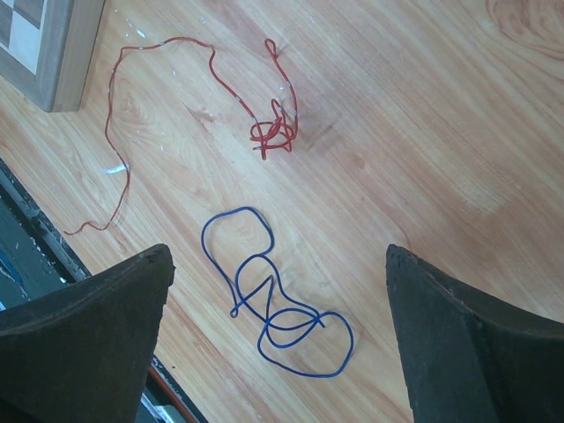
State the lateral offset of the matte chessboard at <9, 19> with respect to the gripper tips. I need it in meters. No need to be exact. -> 0.20 m to the left
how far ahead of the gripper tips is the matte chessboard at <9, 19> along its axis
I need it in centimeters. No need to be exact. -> 20 cm
